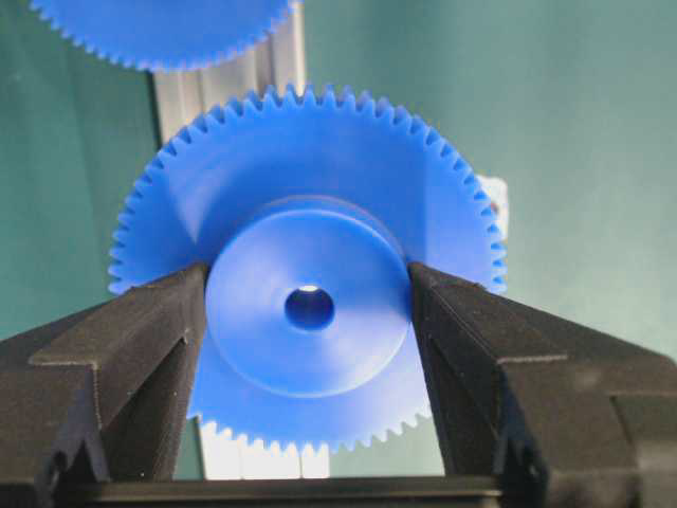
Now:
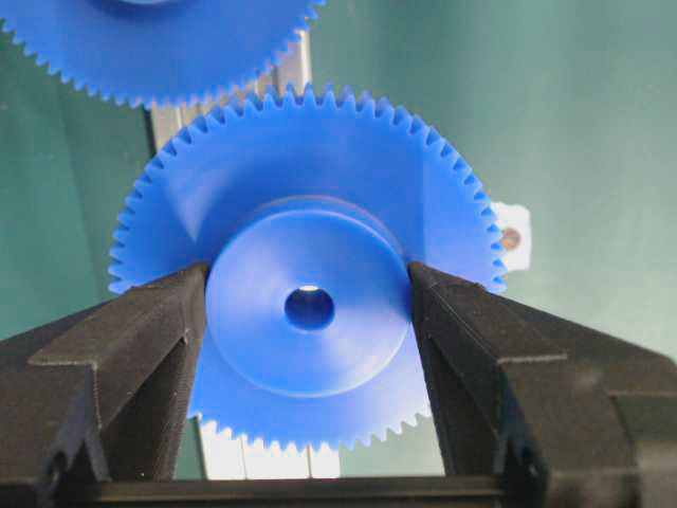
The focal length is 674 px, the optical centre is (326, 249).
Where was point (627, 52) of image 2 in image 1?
[598, 35]
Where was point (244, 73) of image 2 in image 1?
[241, 39]
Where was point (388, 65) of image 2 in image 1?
[376, 43]
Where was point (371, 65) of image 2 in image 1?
[360, 42]
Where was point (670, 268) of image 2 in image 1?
[639, 242]
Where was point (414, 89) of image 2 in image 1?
[399, 66]
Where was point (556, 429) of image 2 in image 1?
on the gripper
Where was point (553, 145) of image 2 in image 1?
[529, 122]
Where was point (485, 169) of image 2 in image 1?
[465, 144]
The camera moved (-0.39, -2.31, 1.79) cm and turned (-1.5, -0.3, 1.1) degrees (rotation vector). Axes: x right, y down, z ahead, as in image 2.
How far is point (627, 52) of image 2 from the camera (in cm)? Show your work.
Match in image 1: (598, 35)
Lens distortion: small
Corrected for the turn = (598, 35) rotated by (1.5, 0.3, -1.1) degrees = (600, 10)
Disparity in y = 10 - 52 = -42 px
Pixels from centre = 10 - 249 = -239 px
Depth = (focal length * move down - pixels from centre * move ahead) / disparity = (674 * (-2.31) - (-239) * 1.79) / (-42) = (-1556.94 - (-427.81)) / (-42) = -1129.13 / (-42) = 26.9 cm
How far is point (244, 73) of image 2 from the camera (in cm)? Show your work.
Match in image 1: (241, 39)
Lens distortion: small
Corrected for the turn = (241, 39) rotated by (1.5, 0.3, -1.1) degrees = (240, 21)
Disparity in y = 21 - 73 = -52 px
Pixels from centre = 21 - 249 = -228 px
Depth = (focal length * move down - pixels from centre * move ahead) / disparity = (674 * (-2.31) - (-228) * 1.79) / (-52) = (-1556.94 - (-408.12)) / (-52) = -1148.82 / (-52) = 22.1 cm
